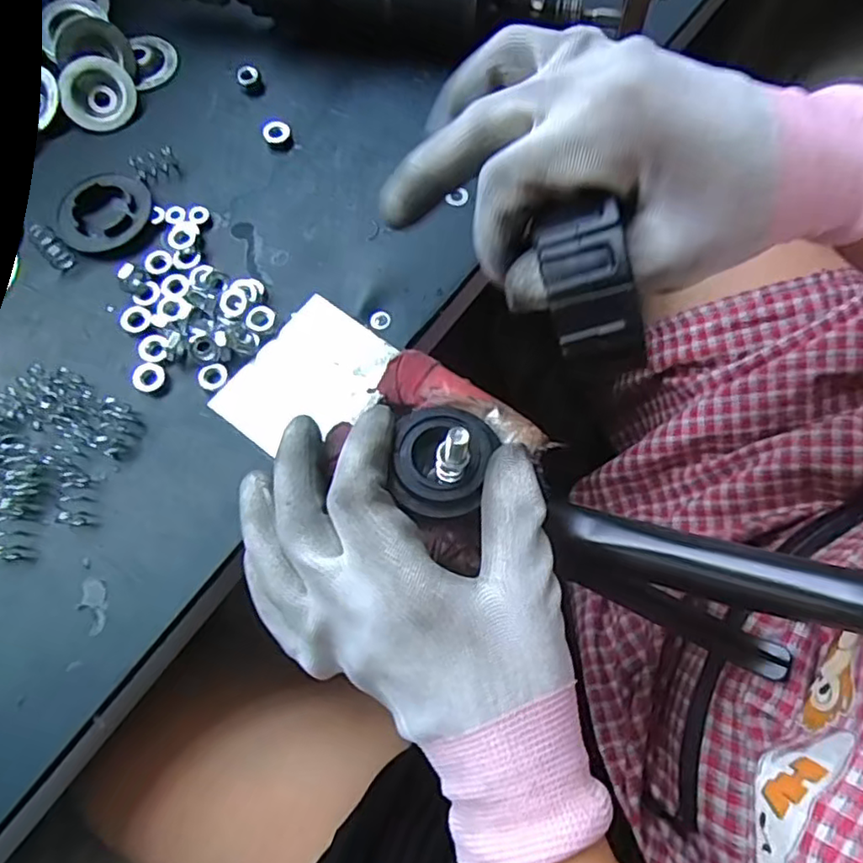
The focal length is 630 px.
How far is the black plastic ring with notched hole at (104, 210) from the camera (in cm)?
31.4
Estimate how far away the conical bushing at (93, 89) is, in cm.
33.9
